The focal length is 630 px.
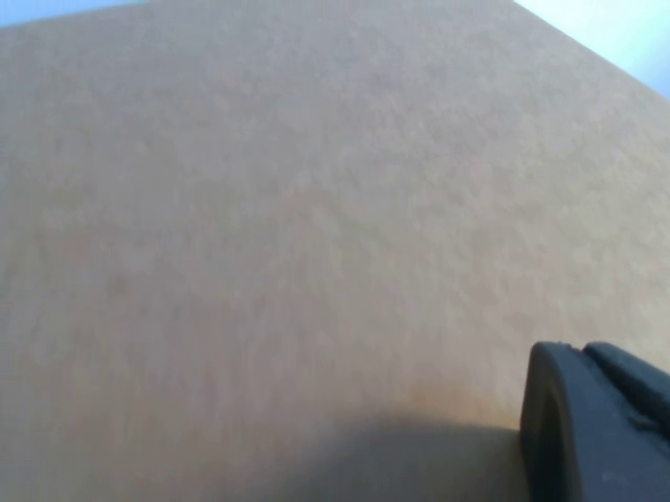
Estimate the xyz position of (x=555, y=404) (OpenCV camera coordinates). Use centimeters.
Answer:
(3.4, 2.2, 9.7)

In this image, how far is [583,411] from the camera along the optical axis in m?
0.091

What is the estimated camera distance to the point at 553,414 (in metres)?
0.097

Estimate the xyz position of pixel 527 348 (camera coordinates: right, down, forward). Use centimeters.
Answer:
(4.4, 2.0, 14.2)

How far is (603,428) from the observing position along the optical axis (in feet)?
0.285

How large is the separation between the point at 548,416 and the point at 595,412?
1.0cm

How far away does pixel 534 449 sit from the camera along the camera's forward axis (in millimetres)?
108

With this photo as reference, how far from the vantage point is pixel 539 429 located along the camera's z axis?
4.14 inches

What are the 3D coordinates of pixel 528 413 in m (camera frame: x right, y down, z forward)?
(0.035, 0.027, 0.113)

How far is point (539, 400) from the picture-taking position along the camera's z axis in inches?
4.16

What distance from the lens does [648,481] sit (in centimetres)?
7.4

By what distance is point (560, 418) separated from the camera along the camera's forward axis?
0.092m

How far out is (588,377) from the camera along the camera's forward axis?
102 millimetres
